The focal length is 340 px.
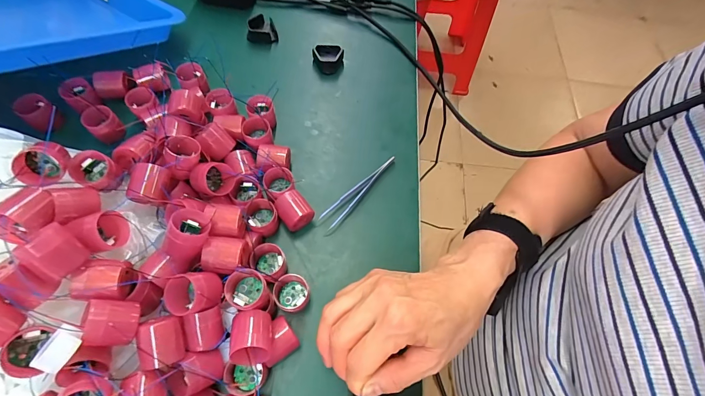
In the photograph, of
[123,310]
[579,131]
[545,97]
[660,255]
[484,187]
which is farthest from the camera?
[545,97]

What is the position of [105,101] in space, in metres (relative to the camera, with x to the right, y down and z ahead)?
(-0.281, -0.110, 0.391)

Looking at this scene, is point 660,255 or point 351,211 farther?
point 351,211

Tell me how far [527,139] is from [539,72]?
0.329m

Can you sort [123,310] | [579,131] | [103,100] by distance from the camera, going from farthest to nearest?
[103,100] → [579,131] → [123,310]

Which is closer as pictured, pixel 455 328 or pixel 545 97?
pixel 455 328

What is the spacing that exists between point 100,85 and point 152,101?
60 mm

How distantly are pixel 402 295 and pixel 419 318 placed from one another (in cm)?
1.9

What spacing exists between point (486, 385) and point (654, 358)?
0.633ft

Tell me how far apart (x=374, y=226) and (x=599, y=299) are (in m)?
0.195

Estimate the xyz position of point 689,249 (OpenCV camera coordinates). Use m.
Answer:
(0.178, 0.027, 0.181)

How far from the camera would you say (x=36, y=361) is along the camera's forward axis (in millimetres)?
202

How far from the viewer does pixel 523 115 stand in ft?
5.581

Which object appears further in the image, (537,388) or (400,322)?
(537,388)

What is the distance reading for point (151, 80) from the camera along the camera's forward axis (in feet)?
1.221

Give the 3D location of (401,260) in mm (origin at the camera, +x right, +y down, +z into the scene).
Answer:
(48, 62, 340)

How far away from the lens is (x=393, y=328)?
22.8 cm

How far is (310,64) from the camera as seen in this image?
1.476ft

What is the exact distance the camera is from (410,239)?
0.353m

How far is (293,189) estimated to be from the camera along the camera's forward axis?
1.098ft

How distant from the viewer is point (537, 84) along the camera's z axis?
66.45 inches

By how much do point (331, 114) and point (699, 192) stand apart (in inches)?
12.69

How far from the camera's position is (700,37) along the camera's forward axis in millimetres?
1929
